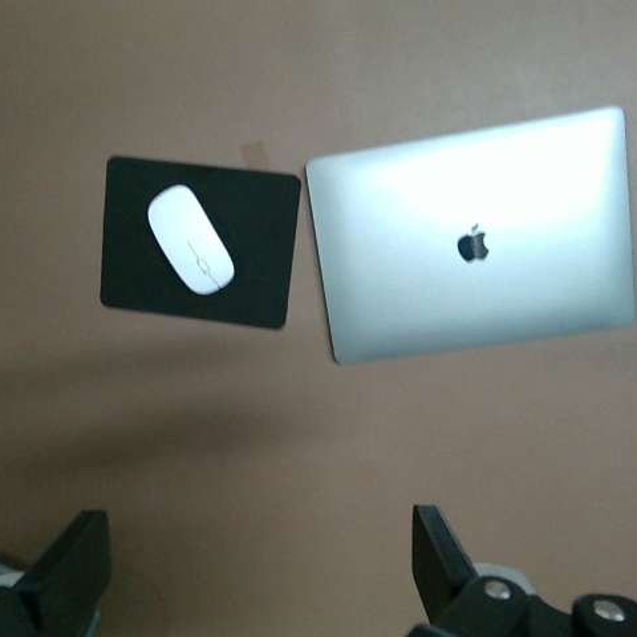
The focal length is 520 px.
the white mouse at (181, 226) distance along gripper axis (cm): 37
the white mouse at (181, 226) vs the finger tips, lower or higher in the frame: higher
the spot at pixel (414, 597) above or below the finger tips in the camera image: below
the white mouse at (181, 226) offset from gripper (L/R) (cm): 11 left
